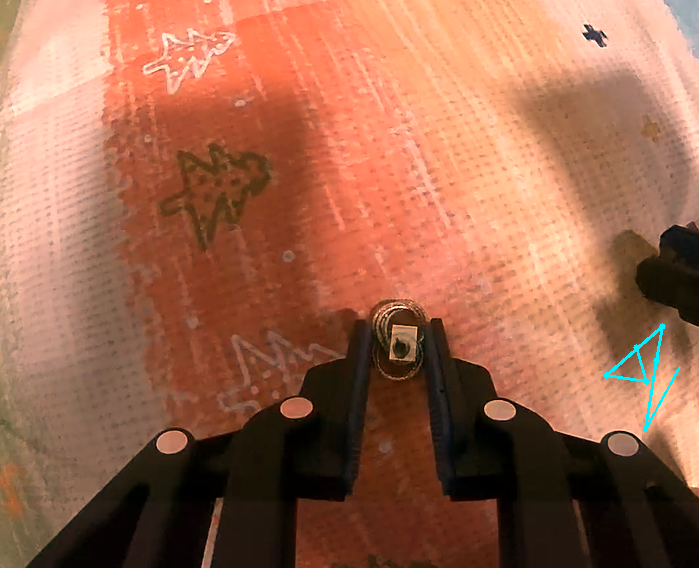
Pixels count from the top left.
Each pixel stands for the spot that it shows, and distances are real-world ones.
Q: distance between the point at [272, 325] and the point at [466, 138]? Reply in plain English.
From the point at [272, 325] to the point at [466, 138] it is 9 cm.
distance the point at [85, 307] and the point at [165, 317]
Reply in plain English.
The straight-line distance between the point at [85, 307] and the point at [165, 317] is 3 cm.
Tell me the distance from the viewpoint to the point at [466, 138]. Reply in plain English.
The depth of the point at [466, 138] is 14 cm.
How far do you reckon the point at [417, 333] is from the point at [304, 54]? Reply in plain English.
The actual distance between the point at [417, 333] and the point at [304, 54] is close to 11 cm.
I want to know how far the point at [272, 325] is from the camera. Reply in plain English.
The depth of the point at [272, 325] is 13 cm.
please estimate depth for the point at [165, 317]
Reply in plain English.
Seen from the camera, the point at [165, 317] lies at a depth of 13 cm.
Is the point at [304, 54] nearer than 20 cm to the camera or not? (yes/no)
yes
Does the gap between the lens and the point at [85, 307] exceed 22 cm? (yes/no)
no
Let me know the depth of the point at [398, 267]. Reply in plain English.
From the lens, the point at [398, 267] is about 13 cm away.
